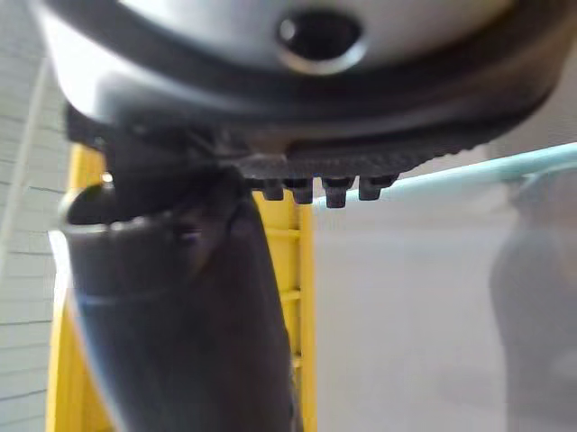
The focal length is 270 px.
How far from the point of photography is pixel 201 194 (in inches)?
2.38

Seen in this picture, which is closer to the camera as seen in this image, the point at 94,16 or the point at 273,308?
the point at 94,16

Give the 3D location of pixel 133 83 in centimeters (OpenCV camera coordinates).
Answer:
(-3.2, -2.8, 5.5)

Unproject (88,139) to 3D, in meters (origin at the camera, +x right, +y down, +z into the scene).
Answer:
(-0.045, -0.018, 0.060)

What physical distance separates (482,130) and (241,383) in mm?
84

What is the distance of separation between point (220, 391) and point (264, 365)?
1.3cm

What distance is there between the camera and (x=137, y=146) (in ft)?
0.199

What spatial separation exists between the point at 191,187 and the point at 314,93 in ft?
0.109

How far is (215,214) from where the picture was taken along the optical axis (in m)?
0.061

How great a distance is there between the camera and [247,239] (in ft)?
0.223

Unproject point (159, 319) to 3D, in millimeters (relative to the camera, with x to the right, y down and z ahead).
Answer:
(-25, 19, 52)

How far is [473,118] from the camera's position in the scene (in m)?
0.061

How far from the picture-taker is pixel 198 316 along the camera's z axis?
0.187ft

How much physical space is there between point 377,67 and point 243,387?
0.252 ft

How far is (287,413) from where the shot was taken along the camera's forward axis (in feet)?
0.267

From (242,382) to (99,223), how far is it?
4.7cm

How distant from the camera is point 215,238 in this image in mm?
61

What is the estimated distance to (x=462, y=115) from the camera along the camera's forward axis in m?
0.060

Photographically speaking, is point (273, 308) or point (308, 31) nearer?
point (308, 31)

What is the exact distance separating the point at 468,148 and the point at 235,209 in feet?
0.205
